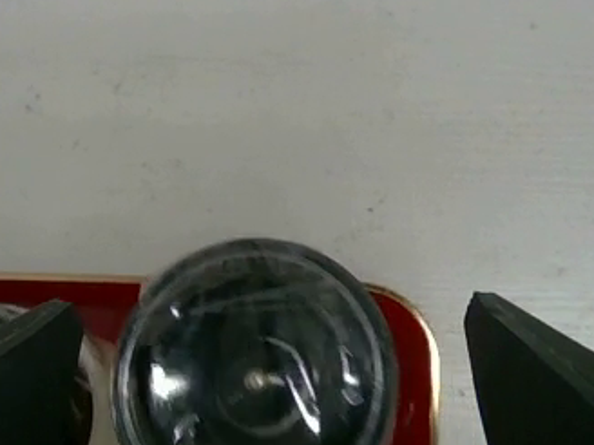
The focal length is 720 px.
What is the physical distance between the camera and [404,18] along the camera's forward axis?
13.00 inches

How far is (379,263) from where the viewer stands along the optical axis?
294 mm

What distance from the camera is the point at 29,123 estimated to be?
336 millimetres

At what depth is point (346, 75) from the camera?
324 millimetres

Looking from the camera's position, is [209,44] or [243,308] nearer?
[243,308]

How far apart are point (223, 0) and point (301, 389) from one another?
24.5 centimetres

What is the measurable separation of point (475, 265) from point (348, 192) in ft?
0.199

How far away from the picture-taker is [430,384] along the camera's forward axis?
0.258 meters

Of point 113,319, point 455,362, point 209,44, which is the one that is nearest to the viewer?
point 455,362

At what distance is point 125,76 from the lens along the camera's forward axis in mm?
338

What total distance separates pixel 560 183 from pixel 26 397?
24.0 cm

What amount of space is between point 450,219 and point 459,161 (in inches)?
1.04

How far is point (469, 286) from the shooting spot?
0.287 m

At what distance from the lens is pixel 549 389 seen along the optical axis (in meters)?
0.100

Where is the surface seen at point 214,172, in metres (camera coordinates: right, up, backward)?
(-0.036, 0.022, -0.316)

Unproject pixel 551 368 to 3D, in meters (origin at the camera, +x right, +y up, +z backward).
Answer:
(0.036, -0.021, -0.100)

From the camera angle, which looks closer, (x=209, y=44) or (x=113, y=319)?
(x=113, y=319)

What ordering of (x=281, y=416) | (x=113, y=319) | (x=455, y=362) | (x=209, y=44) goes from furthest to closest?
1. (x=209, y=44)
2. (x=113, y=319)
3. (x=455, y=362)
4. (x=281, y=416)

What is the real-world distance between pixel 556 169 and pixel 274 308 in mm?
187

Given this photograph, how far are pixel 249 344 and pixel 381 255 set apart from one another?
0.149 metres

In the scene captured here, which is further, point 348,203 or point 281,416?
point 348,203

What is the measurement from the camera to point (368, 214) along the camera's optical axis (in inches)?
11.87

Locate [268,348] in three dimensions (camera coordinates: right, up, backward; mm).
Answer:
(-6, -27, -153)
